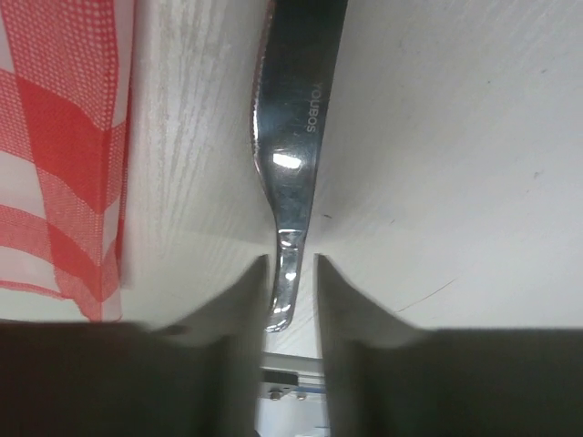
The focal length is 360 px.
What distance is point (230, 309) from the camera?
8.9 centimetres

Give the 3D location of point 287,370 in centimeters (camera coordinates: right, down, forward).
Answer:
(-0.5, 13.2, 31.7)

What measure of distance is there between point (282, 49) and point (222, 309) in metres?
0.063

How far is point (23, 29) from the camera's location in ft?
0.252

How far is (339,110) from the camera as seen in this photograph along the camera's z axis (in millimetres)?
103

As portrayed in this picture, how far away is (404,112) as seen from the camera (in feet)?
0.339

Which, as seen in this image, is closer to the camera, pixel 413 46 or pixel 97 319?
pixel 413 46

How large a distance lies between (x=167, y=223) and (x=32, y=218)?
4.9 centimetres

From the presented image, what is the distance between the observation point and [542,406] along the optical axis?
0.029 meters

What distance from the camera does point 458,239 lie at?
0.154 metres

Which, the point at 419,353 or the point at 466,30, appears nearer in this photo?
the point at 419,353

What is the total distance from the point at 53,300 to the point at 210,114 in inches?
6.73

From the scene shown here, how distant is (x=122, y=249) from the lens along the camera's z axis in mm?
165

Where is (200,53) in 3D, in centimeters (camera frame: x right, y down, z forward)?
(-2.3, -4.3, 9.0)

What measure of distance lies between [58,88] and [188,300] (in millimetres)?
143

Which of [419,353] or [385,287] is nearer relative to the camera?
[419,353]

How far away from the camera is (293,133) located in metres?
0.092
